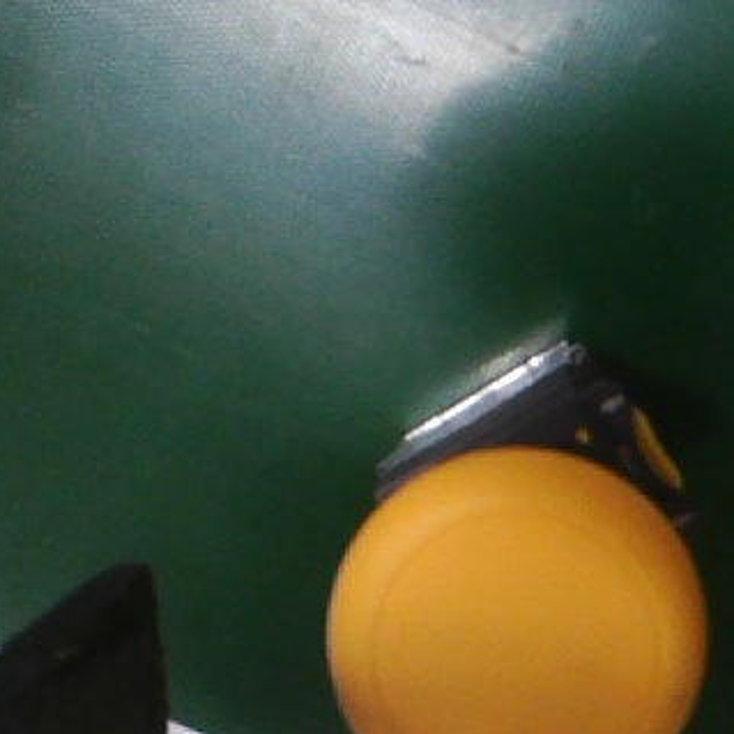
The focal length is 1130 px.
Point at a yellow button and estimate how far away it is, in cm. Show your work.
Position in the image: (521, 615)
Edges: (327, 635), (705, 635)
Apparent size = 705 - 327 = 378 px
Actual size ≈ 3.9 cm
Distance from the camera = focal length × actual size / apparent size = 1130 × 3.9 / 378 = 11.7 cm
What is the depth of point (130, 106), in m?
0.176
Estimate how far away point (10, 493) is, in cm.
18.5
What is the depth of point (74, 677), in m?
0.095
